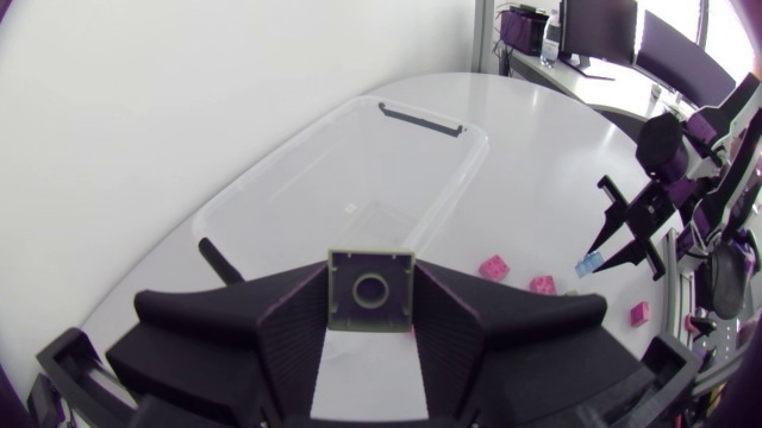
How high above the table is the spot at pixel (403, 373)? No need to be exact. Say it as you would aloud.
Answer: Zero millimetres.
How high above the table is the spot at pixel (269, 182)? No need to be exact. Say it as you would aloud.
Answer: One hundred fifty-two millimetres.
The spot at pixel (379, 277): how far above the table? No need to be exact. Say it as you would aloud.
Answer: Two hundred forty-eight millimetres.
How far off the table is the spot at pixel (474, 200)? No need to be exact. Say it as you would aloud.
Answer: Zero millimetres.
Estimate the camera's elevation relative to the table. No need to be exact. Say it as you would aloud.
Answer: Three hundred thirty-six millimetres.
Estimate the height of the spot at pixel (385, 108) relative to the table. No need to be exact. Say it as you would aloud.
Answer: One hundred sixty-five millimetres.
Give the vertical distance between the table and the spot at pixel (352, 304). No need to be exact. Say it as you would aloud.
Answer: Two hundred forty-two millimetres.
